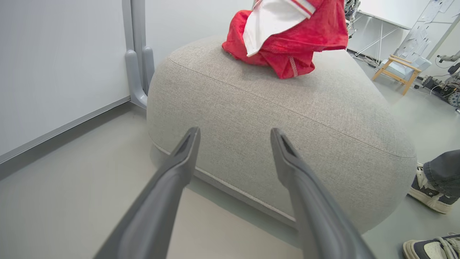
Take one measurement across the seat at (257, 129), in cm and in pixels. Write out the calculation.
Physical size ≈ 52.5 cm
Edge pixels: (146, 115), (414, 149)
Size in the image = sqrt((414 - 146)^2 + (149 - 115)^2) = 270 px
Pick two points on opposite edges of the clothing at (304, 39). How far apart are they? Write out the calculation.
Physical size ≈ 21.0 cm
Edge pixels: (226, 39), (348, 39)
Size in the image = 348 - 226 = 122 px
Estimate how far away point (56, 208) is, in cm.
36.6
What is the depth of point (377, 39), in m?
2.796
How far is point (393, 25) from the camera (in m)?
2.613
